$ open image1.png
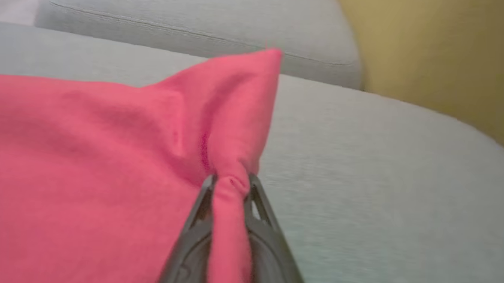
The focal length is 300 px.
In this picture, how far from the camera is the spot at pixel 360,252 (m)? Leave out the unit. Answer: 0.177
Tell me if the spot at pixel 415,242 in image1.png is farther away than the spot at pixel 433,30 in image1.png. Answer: no
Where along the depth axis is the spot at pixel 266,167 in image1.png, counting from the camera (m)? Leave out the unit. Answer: 0.206
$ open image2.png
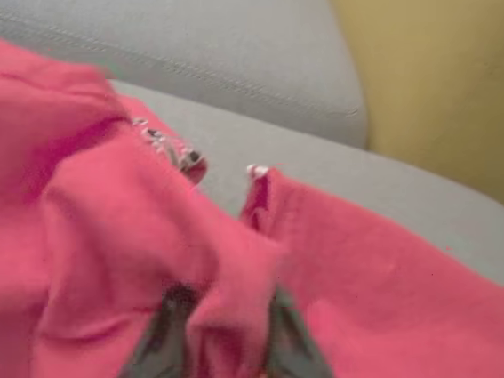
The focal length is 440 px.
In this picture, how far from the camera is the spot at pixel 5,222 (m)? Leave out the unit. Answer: 0.101
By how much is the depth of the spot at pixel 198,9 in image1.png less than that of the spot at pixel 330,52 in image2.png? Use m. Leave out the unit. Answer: 0.140
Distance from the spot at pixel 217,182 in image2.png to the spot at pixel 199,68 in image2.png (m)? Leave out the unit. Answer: 0.258
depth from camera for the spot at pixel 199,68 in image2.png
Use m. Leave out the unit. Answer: 0.483
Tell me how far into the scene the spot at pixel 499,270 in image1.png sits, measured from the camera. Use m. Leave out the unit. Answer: 0.198
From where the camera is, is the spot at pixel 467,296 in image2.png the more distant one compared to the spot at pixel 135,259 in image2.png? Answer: yes
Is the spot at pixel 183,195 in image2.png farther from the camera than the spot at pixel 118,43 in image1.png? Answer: no
